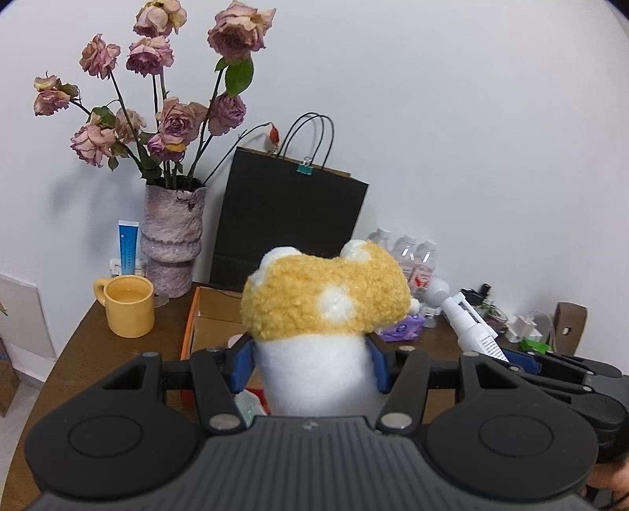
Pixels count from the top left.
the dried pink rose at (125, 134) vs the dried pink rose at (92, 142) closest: the dried pink rose at (92, 142)
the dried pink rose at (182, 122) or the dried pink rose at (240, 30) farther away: the dried pink rose at (182, 122)
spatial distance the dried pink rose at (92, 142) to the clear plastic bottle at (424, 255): 29.2 in
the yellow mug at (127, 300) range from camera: 18.7 in
